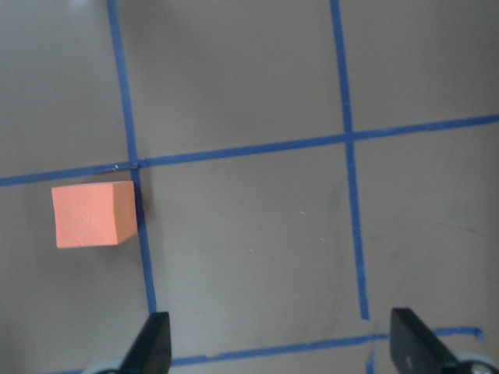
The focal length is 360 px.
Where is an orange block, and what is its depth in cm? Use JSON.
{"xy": [94, 212], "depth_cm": 34.8}
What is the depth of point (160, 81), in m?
0.398
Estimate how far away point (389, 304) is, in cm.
41.9
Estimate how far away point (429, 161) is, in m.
0.405
